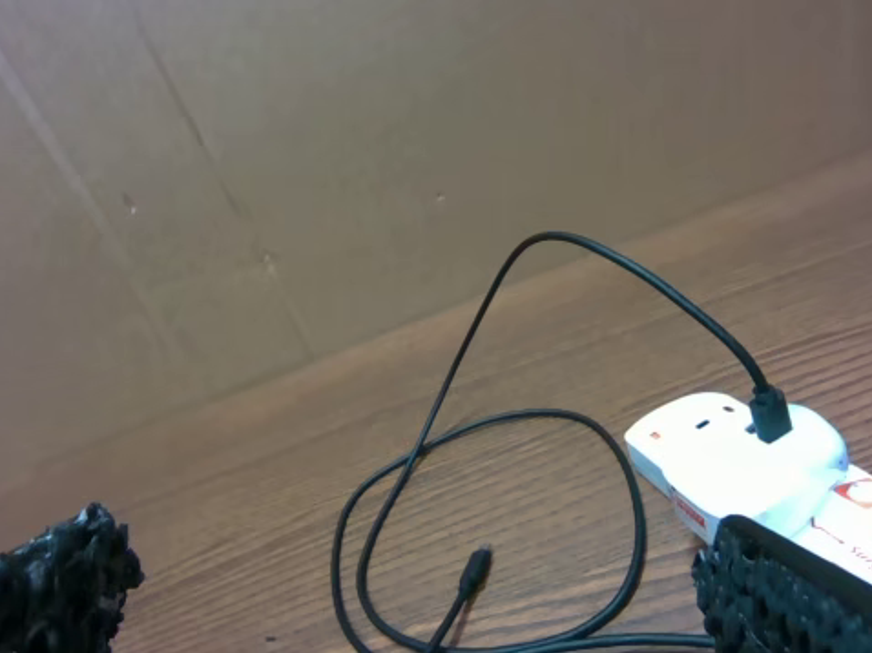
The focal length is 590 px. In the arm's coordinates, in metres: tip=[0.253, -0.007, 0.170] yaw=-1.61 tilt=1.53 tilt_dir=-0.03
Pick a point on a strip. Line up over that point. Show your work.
Strip: pixel (685, 438)
Spot straight below the gripper: below the picture
Offset right in the picture ≈ 0.081 m
Offset up in the picture ≈ 0.178 m
Picture right, in the arm's axes = (cos(yaw), sin(yaw)) = (cos(-1.61), sin(-1.61)) = (-0.039, -0.999)
Picture up, in the arm's axes = (-sin(yaw), cos(yaw)) = (0.999, -0.039)
Move = offset right × picture right + offset up × picture up = 0.081 × (-0.039, -0.999) + 0.178 × (0.999, -0.039) = (0.175, -0.088) m
New position = tip + move = (0.253, -0.007) + (0.175, -0.088) = (0.428, -0.095) m
Distance to move = √(0.175² + (-0.088)²) = 0.196 m
Lined up to begin with (within 0.02 m)? 0.196 ≥ 0.02, so no
